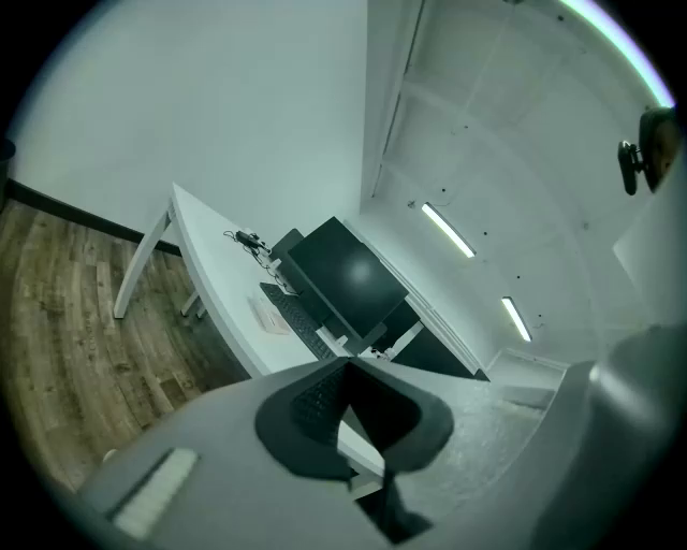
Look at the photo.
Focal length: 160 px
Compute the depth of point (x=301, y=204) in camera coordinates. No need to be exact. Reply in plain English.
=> In camera coordinates, point (x=301, y=204) has a depth of 1.8 m.
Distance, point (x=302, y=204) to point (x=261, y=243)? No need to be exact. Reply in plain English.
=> Point (x=302, y=204) and point (x=261, y=243) sit about 1.2 m from each other.
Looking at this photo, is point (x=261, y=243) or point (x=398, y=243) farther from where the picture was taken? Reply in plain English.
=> Checking point (x=261, y=243) against point (x=398, y=243), the farther from the camera turns out to be point (x=398, y=243).
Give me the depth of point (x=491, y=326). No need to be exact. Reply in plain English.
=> From the lens, point (x=491, y=326) is about 2.6 m away.
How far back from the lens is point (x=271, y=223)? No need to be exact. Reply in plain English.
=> Measured from the camera, point (x=271, y=223) is 1.7 m away.
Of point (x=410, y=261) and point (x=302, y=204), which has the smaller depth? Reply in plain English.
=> The nearer to the camera, of point (x=410, y=261) and point (x=302, y=204), is point (x=302, y=204).
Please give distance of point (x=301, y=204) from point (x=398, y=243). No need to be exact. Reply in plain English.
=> As the crow flies, point (x=301, y=204) to point (x=398, y=243) is 2.1 m.
